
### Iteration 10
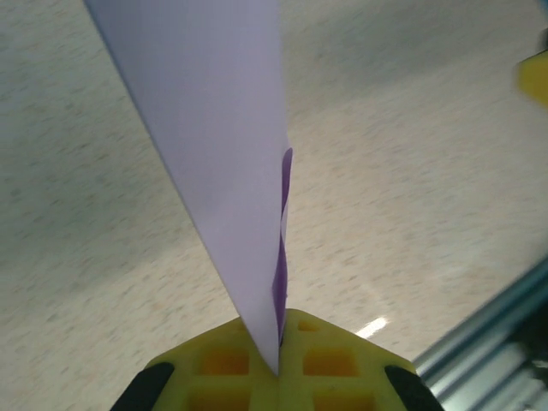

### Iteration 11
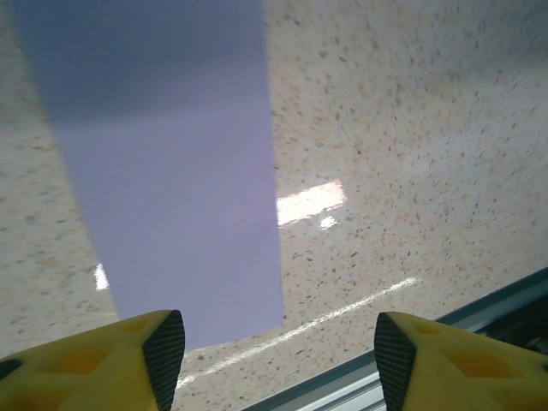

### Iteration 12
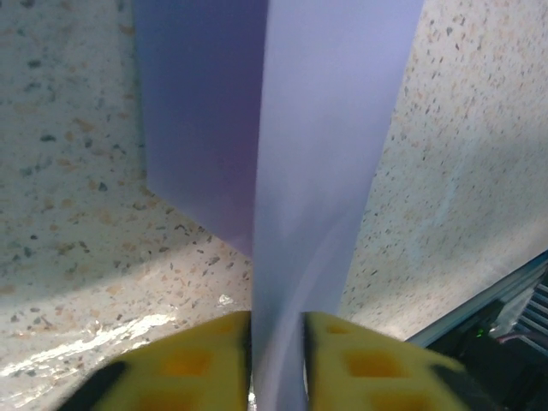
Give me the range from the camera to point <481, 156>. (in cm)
~22.2 cm

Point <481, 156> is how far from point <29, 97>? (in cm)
~24.4 cm

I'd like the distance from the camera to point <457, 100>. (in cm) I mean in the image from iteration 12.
~17.4 cm

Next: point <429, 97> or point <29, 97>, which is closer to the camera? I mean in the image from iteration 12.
point <29, 97>

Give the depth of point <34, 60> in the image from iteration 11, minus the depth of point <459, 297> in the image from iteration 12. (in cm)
-19.7 cm

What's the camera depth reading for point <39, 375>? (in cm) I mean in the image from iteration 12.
~10.0 cm

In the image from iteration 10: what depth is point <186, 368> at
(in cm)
~6.1 cm

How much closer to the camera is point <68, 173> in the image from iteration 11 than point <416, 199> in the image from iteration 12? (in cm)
3.6 cm

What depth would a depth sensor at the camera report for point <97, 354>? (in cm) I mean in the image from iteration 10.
~25.7 cm

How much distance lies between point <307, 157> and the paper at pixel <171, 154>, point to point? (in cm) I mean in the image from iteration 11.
~7.6 cm

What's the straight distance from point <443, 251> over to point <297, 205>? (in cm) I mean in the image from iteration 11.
~13.7 cm

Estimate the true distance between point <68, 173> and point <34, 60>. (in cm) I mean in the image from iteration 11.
~4.9 cm

